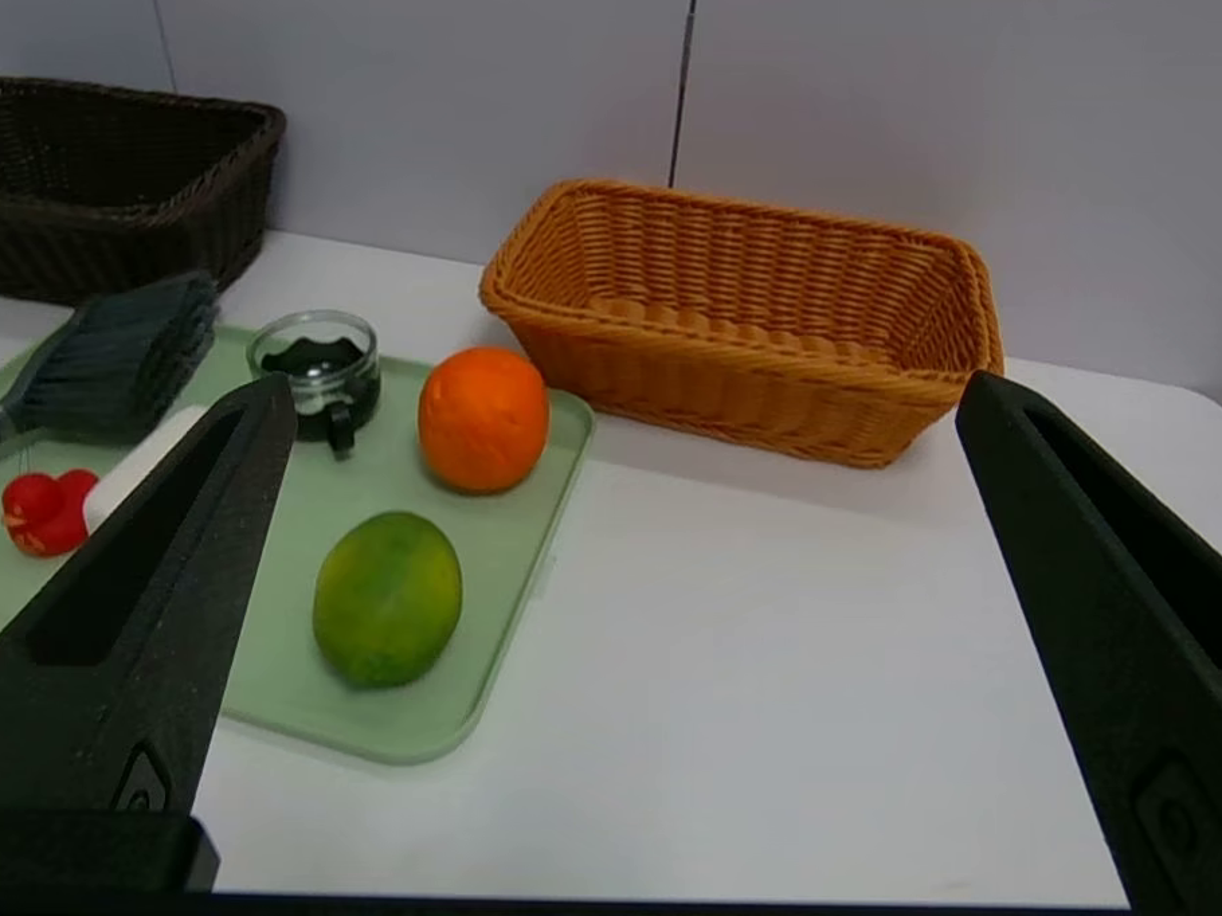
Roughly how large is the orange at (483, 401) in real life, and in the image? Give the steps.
Physical size: about 7.8 cm
Edge pixels: (483, 347), (483, 492)
Size in the image = 492 - 347 = 145 px
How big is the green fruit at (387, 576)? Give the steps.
Physical size: about 7.5 cm
Edge pixels: (387, 513), (387, 685)
Size in the image = 685 - 513 = 172 px
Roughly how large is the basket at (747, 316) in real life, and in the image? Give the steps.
Physical size: about 28.7 cm
Edge pixels: (482, 278), (1000, 367)
Size in the image = sqrt((1000 - 482)^2 + (367 - 278)^2) = 526 px
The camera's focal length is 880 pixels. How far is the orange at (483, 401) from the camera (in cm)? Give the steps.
Distance = focal length * physical size / size in the image = 880 * 7.8 / 145 = 47.3 cm
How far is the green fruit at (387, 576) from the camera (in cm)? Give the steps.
Distance = focal length * physical size / size in the image = 880 * 7.5 / 172 = 38.4 cm
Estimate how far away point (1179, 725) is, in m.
0.08
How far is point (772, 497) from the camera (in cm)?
50.9
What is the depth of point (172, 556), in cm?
9.0
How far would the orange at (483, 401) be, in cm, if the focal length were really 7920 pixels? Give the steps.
Distance = focal length * physical size / size in the image = 7920 * 7.8 / 145 = 426.0 cm
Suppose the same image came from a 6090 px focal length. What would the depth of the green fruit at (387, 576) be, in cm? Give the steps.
Distance = focal length * physical size / size in the image = 6090 * 7.5 / 172 = 265.6 cm
